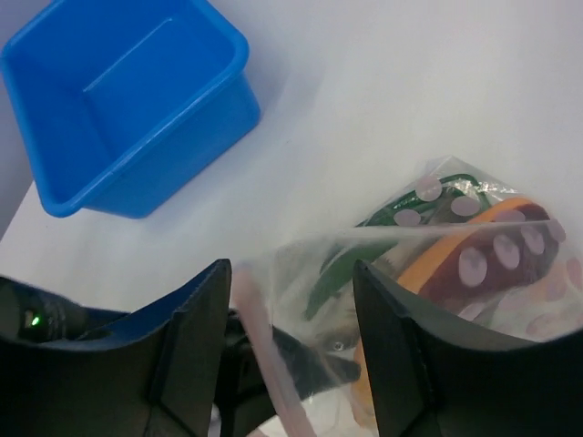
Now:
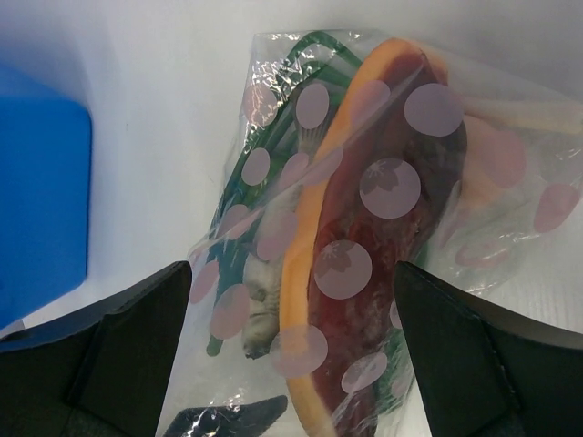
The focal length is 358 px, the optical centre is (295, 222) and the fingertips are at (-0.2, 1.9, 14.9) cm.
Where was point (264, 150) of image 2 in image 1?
[416, 212]
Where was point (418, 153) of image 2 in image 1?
[526, 251]
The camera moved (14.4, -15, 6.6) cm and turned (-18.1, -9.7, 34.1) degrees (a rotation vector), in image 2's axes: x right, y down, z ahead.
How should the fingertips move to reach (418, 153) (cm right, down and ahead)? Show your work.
In image 1: (526, 251)
Lens distortion: small
Without the rotation = (526, 251) rotated by (18.1, 9.7, -34.1) degrees = (581, -53)
Shift in y = -53 - 153 = -206 px
Pixels from centre = -53 - 222 = -275 px
Depth = (focal length * move down - pixels from centre * move ahead) / shift = (358 * (-15) - (-275) * 6.6) / (-206) = (-5370 - (-1815)) / (-206) = -3555 / (-206) = 17.3 cm
Right of the camera = (x - centre x) * depth / focal length = (418 - 295) * 17.3 / 358 = 5.9 cm
Down from the camera = (y - centre y) * depth / focal length = (153 - 222) * 17.3 / 358 = -3.3 cm
From the fingertips = (right, down, depth) - fingertips = (5.9, -3.3, 17.3) - (-0.2, 1.9, 14.9) = (6.1, -5.2, 2.4) cm
If I closed now, would that point be between the fingertips? no
